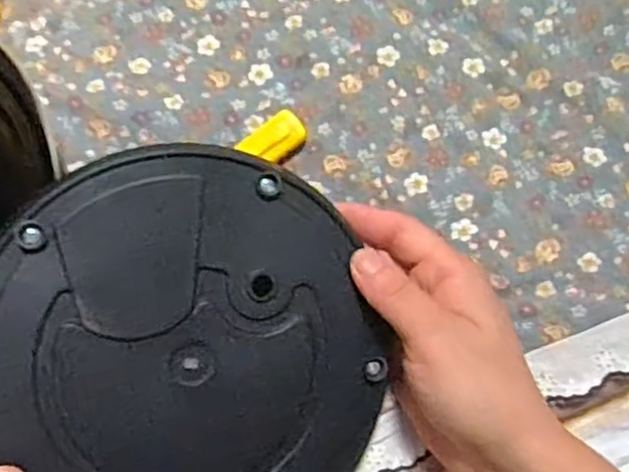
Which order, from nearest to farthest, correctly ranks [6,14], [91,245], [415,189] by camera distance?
[91,245] → [415,189] → [6,14]

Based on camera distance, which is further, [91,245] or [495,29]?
[495,29]

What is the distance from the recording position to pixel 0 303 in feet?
0.956

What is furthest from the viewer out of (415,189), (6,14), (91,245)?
(6,14)

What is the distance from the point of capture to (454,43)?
0.376m

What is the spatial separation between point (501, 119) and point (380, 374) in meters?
0.152

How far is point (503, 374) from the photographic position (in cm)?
29.5

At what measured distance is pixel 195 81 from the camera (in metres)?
0.377

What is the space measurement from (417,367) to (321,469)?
8.1 cm

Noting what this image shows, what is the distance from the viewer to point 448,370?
293mm

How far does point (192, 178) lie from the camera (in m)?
0.311

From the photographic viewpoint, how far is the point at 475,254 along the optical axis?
355mm

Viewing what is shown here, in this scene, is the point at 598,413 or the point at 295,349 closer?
the point at 295,349

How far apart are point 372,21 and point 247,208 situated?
0.134 meters

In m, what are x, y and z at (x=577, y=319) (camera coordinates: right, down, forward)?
(0.134, 0.042, 0.345)

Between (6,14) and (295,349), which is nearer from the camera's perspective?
(295,349)

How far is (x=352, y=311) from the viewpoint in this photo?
13.17 inches

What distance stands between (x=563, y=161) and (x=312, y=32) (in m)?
0.152

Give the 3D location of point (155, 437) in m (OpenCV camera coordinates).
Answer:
(-0.069, 0.088, 0.310)

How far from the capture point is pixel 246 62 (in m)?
0.377

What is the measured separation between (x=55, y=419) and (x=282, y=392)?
99mm

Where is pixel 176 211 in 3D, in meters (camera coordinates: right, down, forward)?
(-0.061, -0.011, 0.310)

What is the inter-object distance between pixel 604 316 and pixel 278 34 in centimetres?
22.8
